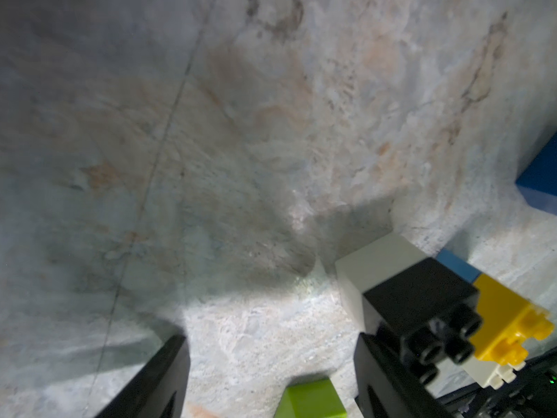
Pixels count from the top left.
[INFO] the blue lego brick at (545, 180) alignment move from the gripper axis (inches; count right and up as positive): (+5.3, +2.0)
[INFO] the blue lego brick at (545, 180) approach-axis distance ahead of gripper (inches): 1.8
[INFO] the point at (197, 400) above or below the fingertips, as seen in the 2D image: below
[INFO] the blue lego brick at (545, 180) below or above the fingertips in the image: above
